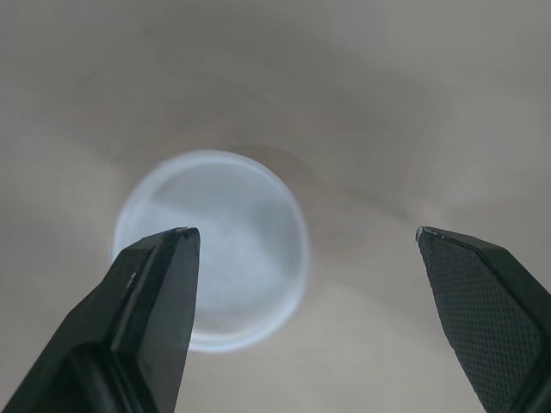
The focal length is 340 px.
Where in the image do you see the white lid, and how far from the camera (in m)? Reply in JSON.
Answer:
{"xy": [232, 250], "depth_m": 0.112}

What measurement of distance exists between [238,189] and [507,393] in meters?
0.085

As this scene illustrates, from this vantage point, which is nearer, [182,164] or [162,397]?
[162,397]

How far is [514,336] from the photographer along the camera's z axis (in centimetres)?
6.3

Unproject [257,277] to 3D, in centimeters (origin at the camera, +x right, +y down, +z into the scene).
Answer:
(-0.6, 2.3, 11.0)

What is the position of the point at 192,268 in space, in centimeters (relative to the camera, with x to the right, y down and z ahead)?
(-2.3, 1.7, 9.3)

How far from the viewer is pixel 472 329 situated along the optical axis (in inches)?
2.96

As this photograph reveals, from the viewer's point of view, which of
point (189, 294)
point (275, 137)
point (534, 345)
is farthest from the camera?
point (275, 137)

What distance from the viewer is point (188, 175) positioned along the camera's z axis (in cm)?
11.2

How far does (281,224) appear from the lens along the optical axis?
110mm

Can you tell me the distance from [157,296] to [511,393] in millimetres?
71

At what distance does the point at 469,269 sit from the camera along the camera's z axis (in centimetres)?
7.6

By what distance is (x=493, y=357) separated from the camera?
0.069 meters

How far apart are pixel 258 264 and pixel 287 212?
0.019 m

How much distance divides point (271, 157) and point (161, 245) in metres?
0.056

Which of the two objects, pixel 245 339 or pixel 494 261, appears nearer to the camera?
pixel 494 261

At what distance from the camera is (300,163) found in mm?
118

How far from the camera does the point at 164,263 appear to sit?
0.071 metres
